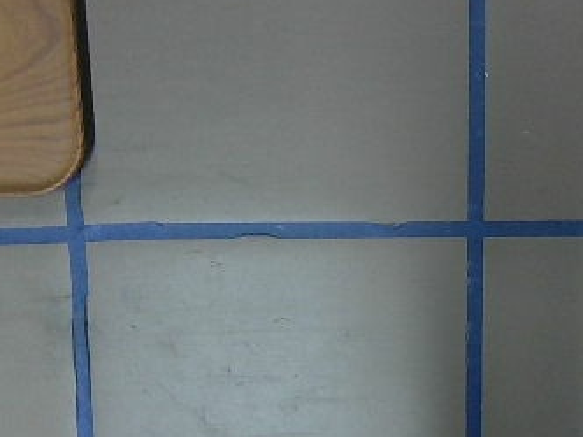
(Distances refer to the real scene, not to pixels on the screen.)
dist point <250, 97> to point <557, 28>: 187mm.
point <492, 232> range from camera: 485mm.
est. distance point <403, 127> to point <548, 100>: 89mm.
